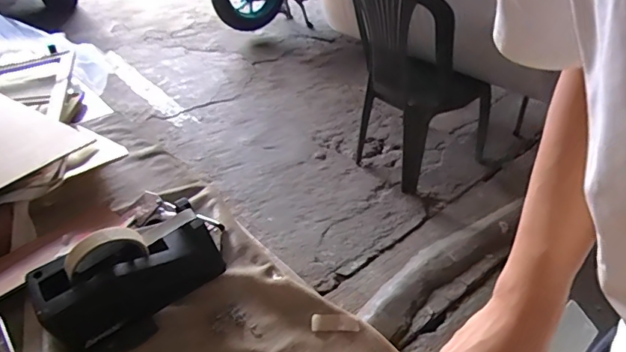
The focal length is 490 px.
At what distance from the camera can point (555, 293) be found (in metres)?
0.39

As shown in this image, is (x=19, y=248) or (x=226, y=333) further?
(x=19, y=248)

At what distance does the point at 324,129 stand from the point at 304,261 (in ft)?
2.79

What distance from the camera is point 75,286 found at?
0.50 metres

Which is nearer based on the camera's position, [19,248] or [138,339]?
[138,339]

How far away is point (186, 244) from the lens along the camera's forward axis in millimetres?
557

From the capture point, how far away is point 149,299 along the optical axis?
0.55m

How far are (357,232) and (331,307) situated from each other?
3.988 ft

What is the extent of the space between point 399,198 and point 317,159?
0.44 m

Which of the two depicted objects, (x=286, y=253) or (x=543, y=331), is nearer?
(x=543, y=331)

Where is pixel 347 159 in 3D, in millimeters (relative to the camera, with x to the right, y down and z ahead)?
(149, -72, 2157)

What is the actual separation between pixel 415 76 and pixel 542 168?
1341 mm

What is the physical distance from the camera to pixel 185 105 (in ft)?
8.59

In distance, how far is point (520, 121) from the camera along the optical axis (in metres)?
2.17

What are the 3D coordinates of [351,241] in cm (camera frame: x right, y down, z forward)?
(13.5, 23.5, 174.4)

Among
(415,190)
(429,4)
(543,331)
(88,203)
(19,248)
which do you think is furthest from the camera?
(415,190)

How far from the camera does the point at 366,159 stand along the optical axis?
2.16m

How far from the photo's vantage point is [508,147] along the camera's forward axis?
2126mm

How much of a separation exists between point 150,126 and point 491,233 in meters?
1.69

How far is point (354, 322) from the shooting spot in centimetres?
55.4

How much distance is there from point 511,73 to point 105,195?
151.4cm

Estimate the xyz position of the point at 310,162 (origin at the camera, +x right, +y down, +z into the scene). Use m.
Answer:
(-0.015, -0.057, 2.184)

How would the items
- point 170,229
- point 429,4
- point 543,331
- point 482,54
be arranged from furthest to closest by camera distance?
point 482,54, point 429,4, point 170,229, point 543,331
